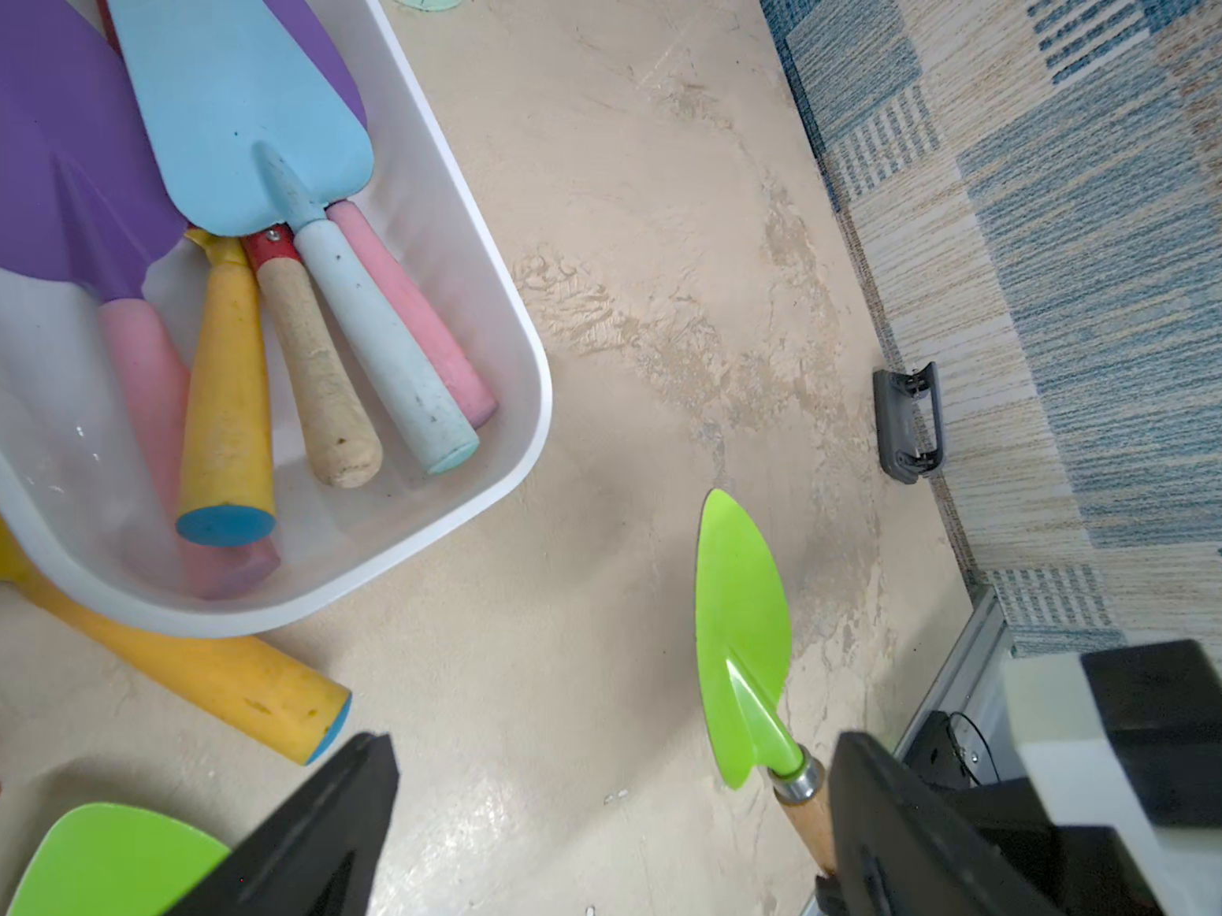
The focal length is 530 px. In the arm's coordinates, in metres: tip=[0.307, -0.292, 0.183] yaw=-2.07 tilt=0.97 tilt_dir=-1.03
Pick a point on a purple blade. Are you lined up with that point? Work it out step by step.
Purple blade: pixel (18, 135)
Going straight down, the gripper lands at: (380, 695)
Gap right in the picture ≈ -0.142 m
Gap up in the picture ≈ 0.169 m
Picture right, in the arm's axes = (cos(yaw), sin(yaw)) = (cos(-2.07), sin(-2.07)) = (-0.479, -0.878)
Picture up, in the arm's axes = (-sin(yaw), cos(yaw)) = (0.878, -0.479)
Move = gap right · picture right + gap up · picture up = -0.142 · (-0.479, -0.878) + 0.169 · (0.878, -0.479) = (0.216, 0.044) m
Target = tip + move = (0.307, -0.292) + (0.216, 0.044) = (0.523, -0.248) m
Distance to move = √(0.216² + 0.044²) = 0.220 m
Lined up (within 0.02 m)? 0.220 ≥ 0.02, so no
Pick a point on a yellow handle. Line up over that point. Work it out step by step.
Yellow handle: pixel (228, 509)
Going straight down, the gripper lands at: (380, 695)
Gap right in the picture ≈ -0.064 m
Gap up in the picture ≈ 0.055 m
Picture right, in the arm's axes = (cos(yaw), sin(yaw)) = (cos(-2.07), sin(-2.07)) = (-0.479, -0.878)
Picture up, in the arm's axes = (-sin(yaw), cos(yaw)) = (0.878, -0.479)
Move = gap right · picture right + gap up · picture up = -0.064 · (-0.479, -0.878) + 0.055 · (0.878, -0.479) = (0.079, 0.030) m
Target = tip + move = (0.307, -0.292) + (0.079, 0.030) = (0.386, -0.262) m
Distance to move = √(0.079² + 0.030²) = 0.085 m
Lined up before the move (within 0.02 m)? 0.085 ≥ 0.02, so no
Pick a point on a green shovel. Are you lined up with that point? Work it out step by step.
Green shovel: pixel (743, 621)
Going straight down, the gripper lands at: (380, 695)
Gap right in the picture ≈ 0.112 m
Gap up in the picture ≈ 0.027 m
Picture right, in the arm's axes = (cos(yaw), sin(yaw)) = (cos(-2.07), sin(-2.07)) = (-0.479, -0.878)
Picture up, in the arm's axes = (-sin(yaw), cos(yaw)) = (0.878, -0.479)
Move = gap right · picture right + gap up · picture up = 0.112 · (-0.479, -0.878) + 0.027 · (0.878, -0.479) = (-0.030, -0.111) m
Target = tip + move = (0.307, -0.292) + (-0.030, -0.111) = (0.277, -0.403) m
Distance to move = √((-0.030)² + (-0.111)²) = 0.115 m
Lined up (within 0.02 m)? 0.115 ≥ 0.02, so no
